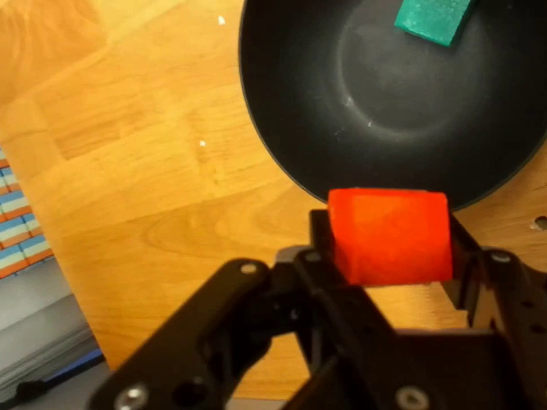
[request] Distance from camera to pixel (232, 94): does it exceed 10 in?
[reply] Yes.
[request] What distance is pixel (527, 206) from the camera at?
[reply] Looks like 24.9 cm.
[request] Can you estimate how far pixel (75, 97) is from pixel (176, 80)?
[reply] It's about 13.3 cm.
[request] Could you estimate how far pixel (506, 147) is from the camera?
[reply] That's 20.2 cm.
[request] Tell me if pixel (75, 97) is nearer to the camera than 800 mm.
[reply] Yes.
